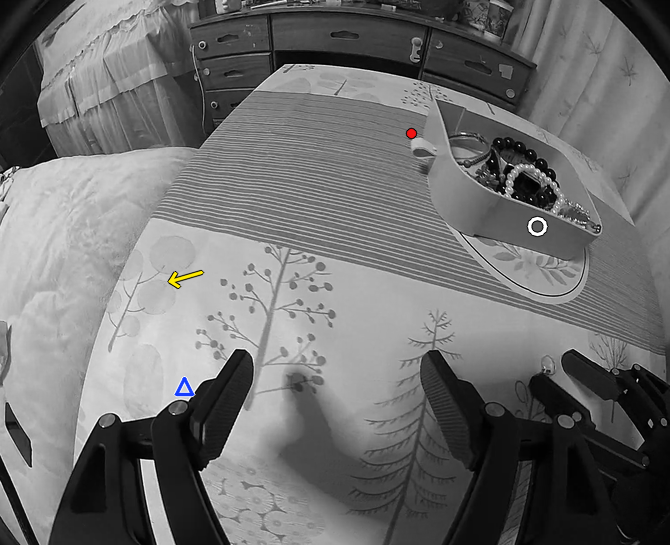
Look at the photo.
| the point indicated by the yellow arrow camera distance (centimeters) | 17 |
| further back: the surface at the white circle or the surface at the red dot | surface at the red dot |
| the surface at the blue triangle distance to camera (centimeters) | 14 |
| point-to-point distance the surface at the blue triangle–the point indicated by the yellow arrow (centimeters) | 8 |
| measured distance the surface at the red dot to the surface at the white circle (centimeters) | 16 |
